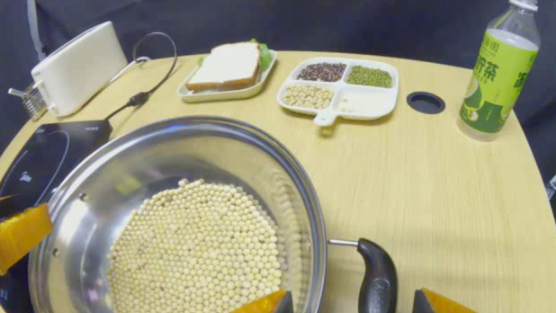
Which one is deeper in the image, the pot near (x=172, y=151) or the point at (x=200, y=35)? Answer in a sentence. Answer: The point at (x=200, y=35) sits farther back.
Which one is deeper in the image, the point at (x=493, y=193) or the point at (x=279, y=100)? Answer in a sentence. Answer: The point at (x=279, y=100) sits farther back.
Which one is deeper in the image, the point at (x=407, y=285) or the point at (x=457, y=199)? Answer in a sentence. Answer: The point at (x=457, y=199) sits farther back.
